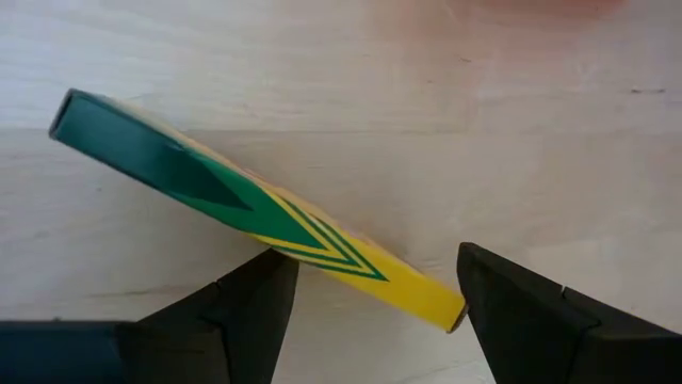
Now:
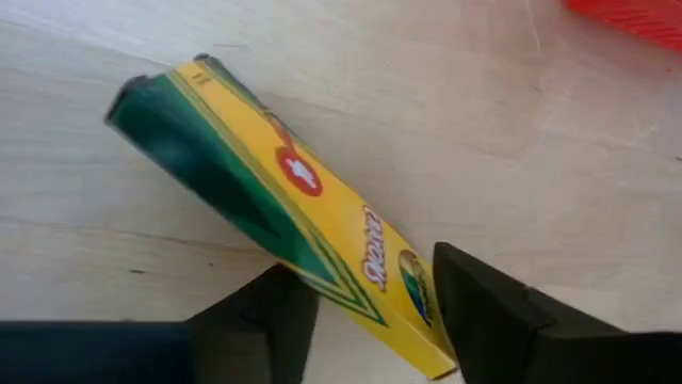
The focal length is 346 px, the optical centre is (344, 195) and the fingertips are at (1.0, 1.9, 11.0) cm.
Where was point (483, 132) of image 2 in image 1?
[421, 116]
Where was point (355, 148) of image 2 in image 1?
[295, 163]
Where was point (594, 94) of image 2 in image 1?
[524, 49]
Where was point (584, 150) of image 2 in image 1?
[533, 106]
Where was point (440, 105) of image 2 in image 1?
[367, 100]
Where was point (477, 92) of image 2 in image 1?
[401, 78]
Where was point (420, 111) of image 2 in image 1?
[348, 111]
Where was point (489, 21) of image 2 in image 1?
[393, 7]
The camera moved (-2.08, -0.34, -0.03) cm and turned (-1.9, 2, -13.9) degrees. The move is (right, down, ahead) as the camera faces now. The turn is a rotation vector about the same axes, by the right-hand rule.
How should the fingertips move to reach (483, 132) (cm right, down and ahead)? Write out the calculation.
Match in image 1: (421, 116)
Lens distortion: small
With the camera's turn undone = (421, 116) rotated by (1.9, -2, 13.9) degrees = (427, 124)
Parallax in x = 427 - 483 = -56 px
Pixels from centre = 427 - 344 = 83 px
Depth = (focal length * move right - pixels from centre * move ahead) / parallax = (346 * (-2.08) - 83 * (-0.03)) / (-56) = (-719.68 - (-2.49)) / (-56) = -717.19 / (-56) = 12.8 cm
Right of the camera = (x - centre x) * depth / focal length = (483 - 344) * 12.8 / 346 = 5.1 cm
Down from the camera = (y - centre y) * depth / focal length = (132 - 195) * 12.8 / 346 = -2.3 cm
From the fingertips = (right, down, depth) - fingertips = (5.1, -2.3, 12.8) - (1.0, 1.9, 11.0) = (4.1, -4.2, 1.8) cm
Between the fingers? no
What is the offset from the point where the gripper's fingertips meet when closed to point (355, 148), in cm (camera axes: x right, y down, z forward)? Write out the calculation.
Match in image 1: (295, 163)
Lens distortion: small
With the camera's turn undone = (295, 163) rotated by (1.9, -2, 13.9) degrees = (293, 139)
Parallax in x = 293 - 355 = -62 px
Pixels from centre = 293 - 344 = -51 px
Depth = (focal length * move right - pixels from centre * move ahead) / parallax = (346 * (-2.08) - (-51) * (-0.03)) / (-62) = (-719.68 - 1.53) / (-62) = -721.21 / (-62) = 11.6 cm
Right of the camera = (x - centre x) * depth / focal length = (355 - 344) * 11.6 / 346 = 0.4 cm
Down from the camera = (y - centre y) * depth / focal length = (148 - 195) * 11.6 / 346 = -1.6 cm
From the fingertips = (right, down, depth) - fingertips = (0.4, -1.6, 11.6) - (1.0, 1.9, 11.0) = (-0.6, -3.5, 0.6) cm
Between the fingers? no
